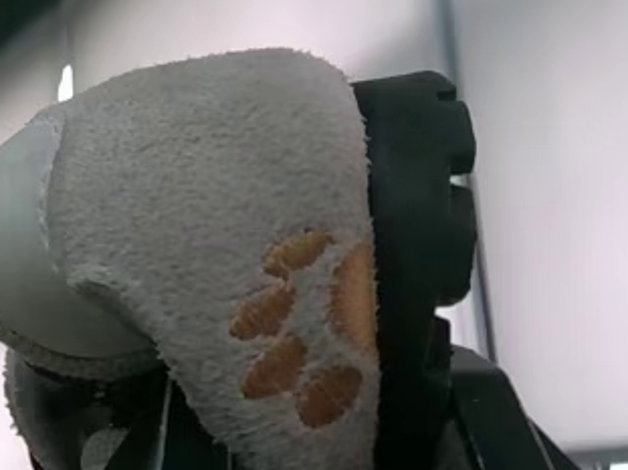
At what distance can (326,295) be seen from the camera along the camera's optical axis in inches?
2.63

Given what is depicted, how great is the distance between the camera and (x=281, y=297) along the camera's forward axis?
0.066 meters

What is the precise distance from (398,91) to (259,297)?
0.028m

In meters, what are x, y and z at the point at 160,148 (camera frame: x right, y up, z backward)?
(-0.014, 0.008, -0.072)

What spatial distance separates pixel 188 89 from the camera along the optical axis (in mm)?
77

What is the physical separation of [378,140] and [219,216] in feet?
0.059

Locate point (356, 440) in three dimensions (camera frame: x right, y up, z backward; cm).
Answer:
(0.4, -1.8, -6.8)

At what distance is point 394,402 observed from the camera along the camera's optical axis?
0.071 meters

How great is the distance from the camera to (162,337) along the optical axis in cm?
6.6

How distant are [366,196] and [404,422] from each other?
0.021 metres

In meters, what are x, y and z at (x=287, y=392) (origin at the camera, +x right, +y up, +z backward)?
(-0.002, -0.013, -0.066)

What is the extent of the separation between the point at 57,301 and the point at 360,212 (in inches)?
1.19

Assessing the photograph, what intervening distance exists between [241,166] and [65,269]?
1.8 cm

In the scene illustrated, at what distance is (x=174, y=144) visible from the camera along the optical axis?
72 millimetres

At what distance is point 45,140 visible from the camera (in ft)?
0.262

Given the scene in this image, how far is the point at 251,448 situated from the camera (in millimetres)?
66

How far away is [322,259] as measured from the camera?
67 mm

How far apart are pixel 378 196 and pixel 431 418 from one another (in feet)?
0.068
